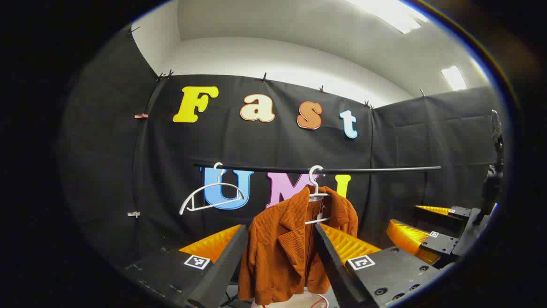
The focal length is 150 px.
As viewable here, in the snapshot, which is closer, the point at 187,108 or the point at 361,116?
the point at 187,108

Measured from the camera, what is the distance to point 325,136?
1036 mm

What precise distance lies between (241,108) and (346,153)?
85.3 centimetres

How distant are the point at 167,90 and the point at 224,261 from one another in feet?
4.229

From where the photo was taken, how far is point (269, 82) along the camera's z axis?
105.0 cm

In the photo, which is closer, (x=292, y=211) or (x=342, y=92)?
(x=292, y=211)

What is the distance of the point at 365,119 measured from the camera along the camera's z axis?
114.6cm

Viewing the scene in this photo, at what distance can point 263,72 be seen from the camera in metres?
1.116

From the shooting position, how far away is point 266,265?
1.068 ft

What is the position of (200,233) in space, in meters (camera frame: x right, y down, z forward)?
(-0.476, 0.568, 0.746)

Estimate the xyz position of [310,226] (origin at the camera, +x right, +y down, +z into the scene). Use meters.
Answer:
(0.116, 0.264, 0.418)

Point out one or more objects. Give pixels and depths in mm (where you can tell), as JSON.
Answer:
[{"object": "white hanger", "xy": [316, 196]}, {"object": "black rail", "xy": [319, 169], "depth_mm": 417}, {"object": "orange jacket", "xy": [286, 248], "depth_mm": 329}]

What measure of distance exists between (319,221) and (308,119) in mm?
822

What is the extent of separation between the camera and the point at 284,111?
1016 millimetres

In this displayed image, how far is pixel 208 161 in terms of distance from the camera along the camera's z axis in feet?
2.750

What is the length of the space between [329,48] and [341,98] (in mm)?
1271

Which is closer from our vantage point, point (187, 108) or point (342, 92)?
point (187, 108)

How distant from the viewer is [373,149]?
43.35 inches
